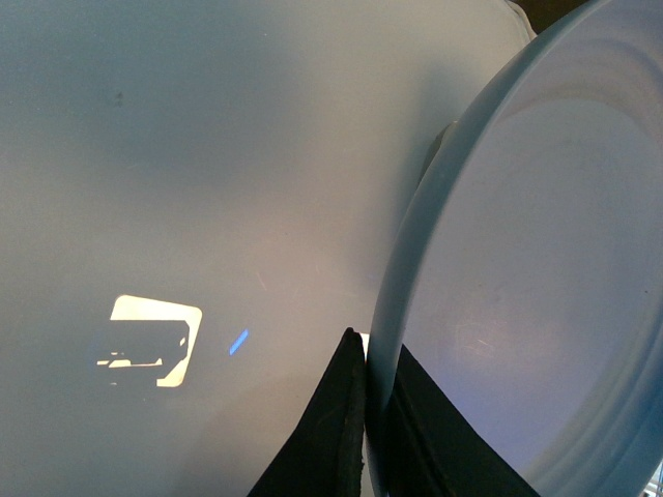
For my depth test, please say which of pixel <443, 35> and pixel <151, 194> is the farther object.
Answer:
Given pixel <443, 35> and pixel <151, 194>, the farther one from the lens is pixel <443, 35>.
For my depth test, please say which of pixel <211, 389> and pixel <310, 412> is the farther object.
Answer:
Given pixel <211, 389> and pixel <310, 412>, the farther one from the lens is pixel <211, 389>.
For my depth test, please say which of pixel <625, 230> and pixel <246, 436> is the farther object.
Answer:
Given pixel <625, 230> and pixel <246, 436>, the farther one from the lens is pixel <246, 436>.
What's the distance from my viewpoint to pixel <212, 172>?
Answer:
Pixel <212, 172> is at a depth of 36.0 cm.
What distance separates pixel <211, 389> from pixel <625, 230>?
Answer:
The 3D distance between pixel <211, 389> and pixel <625, 230> comes to 33.3 cm.
